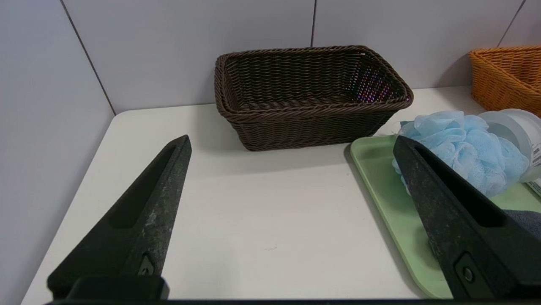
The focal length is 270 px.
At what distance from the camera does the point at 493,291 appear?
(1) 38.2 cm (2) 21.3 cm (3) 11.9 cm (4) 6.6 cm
4
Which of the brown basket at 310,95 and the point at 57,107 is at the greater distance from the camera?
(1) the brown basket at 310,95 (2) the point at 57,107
1
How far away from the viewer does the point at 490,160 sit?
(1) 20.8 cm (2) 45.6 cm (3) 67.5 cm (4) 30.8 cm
4
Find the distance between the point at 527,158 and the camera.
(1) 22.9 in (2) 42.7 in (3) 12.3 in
3
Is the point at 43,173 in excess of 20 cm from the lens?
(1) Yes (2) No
1
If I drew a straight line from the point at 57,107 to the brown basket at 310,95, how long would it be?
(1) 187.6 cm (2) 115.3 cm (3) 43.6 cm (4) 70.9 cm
3
